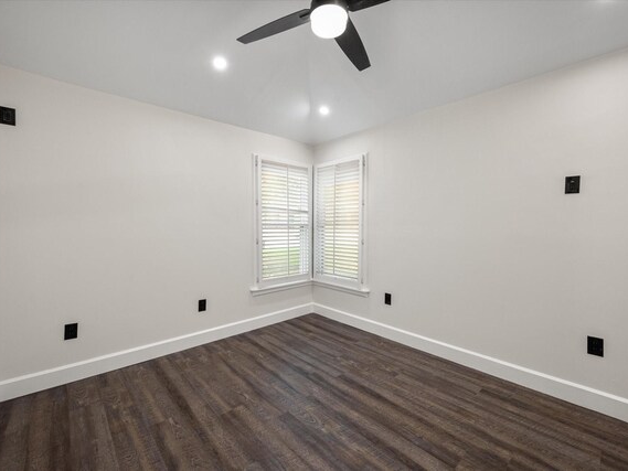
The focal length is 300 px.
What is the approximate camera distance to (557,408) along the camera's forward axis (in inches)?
78.1

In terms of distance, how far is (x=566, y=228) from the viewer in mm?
2082

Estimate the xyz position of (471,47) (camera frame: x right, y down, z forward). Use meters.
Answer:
(1.16, -1.37, 2.14)

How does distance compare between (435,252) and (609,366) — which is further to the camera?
(435,252)

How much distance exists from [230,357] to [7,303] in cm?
167

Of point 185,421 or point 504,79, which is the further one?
point 504,79

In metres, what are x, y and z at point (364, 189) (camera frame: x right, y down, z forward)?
(0.60, -0.53, 3.44)

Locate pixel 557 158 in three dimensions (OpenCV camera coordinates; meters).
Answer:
(1.78, -0.56, 2.12)

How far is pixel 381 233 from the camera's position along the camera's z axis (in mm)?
3285

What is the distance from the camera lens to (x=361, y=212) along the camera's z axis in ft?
11.4

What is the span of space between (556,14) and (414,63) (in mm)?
919

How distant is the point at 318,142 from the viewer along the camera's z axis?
157 inches

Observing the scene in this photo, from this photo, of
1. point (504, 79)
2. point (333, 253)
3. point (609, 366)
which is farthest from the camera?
point (333, 253)

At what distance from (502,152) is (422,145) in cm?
74

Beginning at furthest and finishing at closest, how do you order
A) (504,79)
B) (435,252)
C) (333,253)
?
(333,253), (435,252), (504,79)

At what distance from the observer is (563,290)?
2102mm

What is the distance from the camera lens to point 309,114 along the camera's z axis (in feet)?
11.1

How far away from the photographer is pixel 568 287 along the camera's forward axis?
81.9 inches

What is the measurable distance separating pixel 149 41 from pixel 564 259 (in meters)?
3.40

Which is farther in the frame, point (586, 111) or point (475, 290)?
point (475, 290)

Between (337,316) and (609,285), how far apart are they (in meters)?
2.60

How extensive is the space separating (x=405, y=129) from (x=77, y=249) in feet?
10.3

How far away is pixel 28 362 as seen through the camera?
227cm
